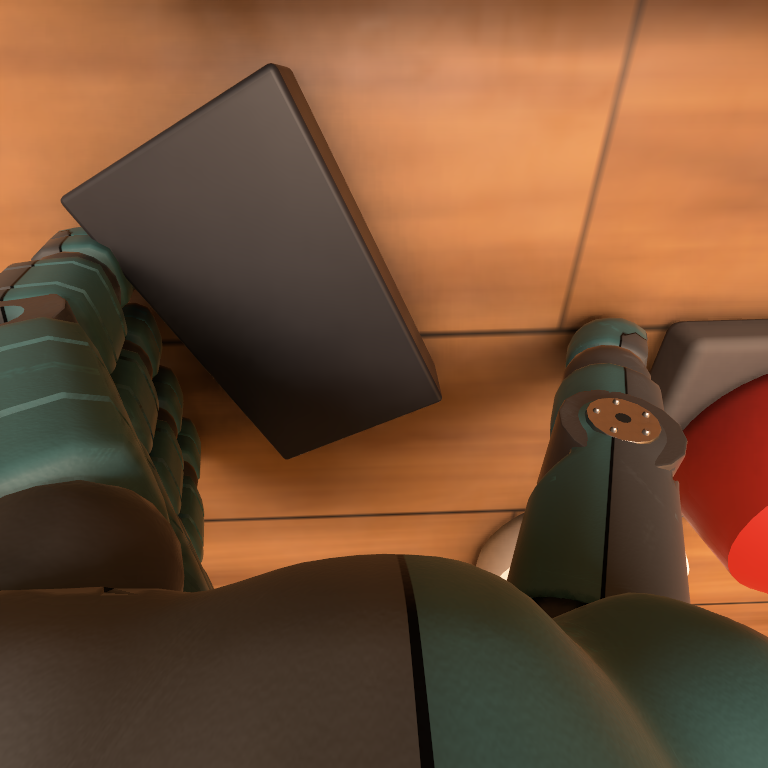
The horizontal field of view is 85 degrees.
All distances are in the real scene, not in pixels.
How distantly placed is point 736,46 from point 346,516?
25.3 cm

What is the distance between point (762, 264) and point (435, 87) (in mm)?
145

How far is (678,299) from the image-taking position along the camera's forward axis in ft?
0.570

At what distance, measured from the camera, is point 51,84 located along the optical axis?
0.418 ft

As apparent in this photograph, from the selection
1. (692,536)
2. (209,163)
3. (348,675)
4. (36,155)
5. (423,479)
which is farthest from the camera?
(692,536)

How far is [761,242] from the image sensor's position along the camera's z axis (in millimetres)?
161

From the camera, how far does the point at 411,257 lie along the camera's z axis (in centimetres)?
16.1

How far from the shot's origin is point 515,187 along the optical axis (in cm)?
14.7

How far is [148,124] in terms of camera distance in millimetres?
134

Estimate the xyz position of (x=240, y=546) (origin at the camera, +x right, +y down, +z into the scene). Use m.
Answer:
(-0.090, 0.102, 0.264)

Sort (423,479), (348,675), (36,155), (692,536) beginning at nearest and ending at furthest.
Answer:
(348,675), (36,155), (423,479), (692,536)

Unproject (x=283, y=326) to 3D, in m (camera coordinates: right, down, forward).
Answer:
(-0.035, -0.020, 0.146)

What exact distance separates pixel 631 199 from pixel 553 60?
2.14 inches

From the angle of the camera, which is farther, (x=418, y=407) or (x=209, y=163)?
(x=418, y=407)

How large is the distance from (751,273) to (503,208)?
0.107 metres

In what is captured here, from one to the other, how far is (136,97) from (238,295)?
0.066m

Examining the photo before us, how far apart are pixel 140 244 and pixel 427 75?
0.102 m

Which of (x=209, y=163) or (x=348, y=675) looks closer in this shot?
(x=348, y=675)

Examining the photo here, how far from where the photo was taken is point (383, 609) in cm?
3.0

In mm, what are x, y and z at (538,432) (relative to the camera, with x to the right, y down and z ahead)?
(79, 25, 214)

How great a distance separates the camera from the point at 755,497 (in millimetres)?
151

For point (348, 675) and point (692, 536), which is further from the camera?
point (692, 536)

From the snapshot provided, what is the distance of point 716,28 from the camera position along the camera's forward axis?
124 millimetres
